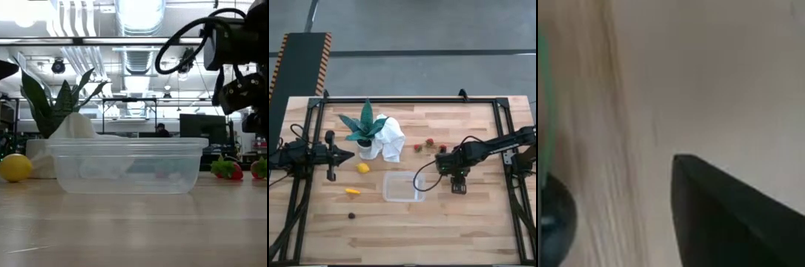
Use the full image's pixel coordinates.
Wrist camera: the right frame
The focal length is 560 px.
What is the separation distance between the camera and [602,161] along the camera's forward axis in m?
0.13

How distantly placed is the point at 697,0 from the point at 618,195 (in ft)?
0.16

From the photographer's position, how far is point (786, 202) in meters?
0.14

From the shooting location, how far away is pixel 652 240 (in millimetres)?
143

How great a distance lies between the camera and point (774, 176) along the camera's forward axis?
13.7 centimetres

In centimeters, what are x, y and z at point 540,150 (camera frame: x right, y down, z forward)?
(-3.1, 0.4, 13.0)

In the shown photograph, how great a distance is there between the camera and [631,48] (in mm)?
121

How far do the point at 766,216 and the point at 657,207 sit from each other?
2.22 inches

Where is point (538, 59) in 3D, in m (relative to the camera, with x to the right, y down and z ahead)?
(-0.029, -0.016, 0.120)

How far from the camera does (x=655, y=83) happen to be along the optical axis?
12.5 centimetres

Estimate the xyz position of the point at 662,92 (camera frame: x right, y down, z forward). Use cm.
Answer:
(-0.2, -0.9, 12.6)

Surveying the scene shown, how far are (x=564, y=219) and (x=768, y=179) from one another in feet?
0.16

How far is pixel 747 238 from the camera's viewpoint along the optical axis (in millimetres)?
80

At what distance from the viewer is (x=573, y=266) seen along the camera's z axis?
145mm

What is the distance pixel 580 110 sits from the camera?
0.13 meters

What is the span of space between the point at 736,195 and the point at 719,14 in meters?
0.04
